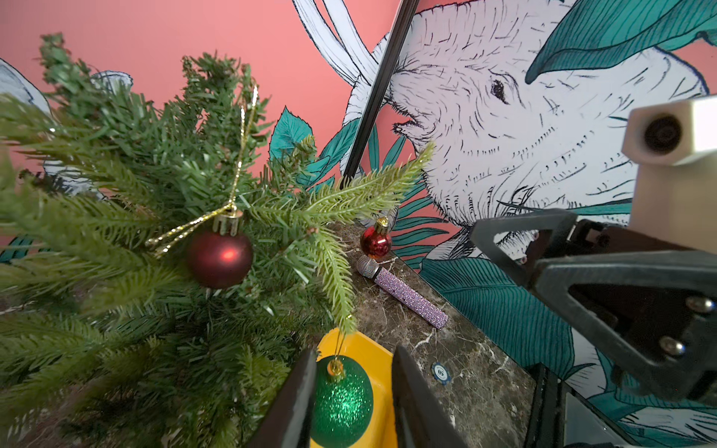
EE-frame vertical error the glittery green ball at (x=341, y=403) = 98 mm down.
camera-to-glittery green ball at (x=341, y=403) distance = 173 mm.
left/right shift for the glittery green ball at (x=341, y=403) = 7 mm to the left.
